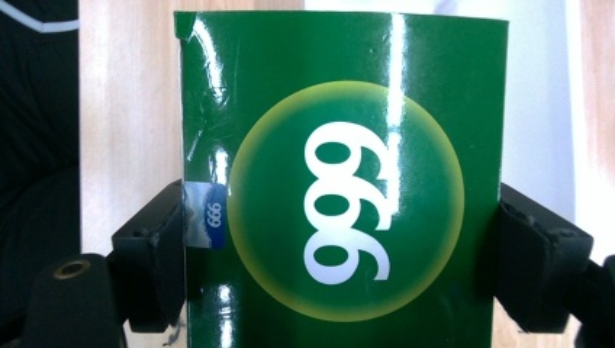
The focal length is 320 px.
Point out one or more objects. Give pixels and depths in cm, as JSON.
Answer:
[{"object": "glossy green carton", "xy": [341, 109], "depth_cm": 7.5}]

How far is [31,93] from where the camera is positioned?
363 mm

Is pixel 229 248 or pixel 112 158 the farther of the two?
pixel 112 158

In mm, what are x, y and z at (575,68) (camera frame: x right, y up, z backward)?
(298, 117, -348)

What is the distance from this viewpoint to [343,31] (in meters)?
0.073

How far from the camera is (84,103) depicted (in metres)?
0.287

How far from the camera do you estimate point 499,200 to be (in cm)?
7.9

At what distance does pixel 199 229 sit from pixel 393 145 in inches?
2.04

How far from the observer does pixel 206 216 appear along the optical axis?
7.7 cm

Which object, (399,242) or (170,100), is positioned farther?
(170,100)

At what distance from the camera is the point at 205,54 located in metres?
0.074

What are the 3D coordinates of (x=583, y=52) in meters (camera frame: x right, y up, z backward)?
(0.309, 0.135, -0.350)

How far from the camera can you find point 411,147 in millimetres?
76

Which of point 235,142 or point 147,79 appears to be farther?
point 147,79

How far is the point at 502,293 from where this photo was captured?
0.079m

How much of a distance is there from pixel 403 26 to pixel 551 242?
0.186ft

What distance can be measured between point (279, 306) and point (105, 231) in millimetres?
273

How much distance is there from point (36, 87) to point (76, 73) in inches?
1.76
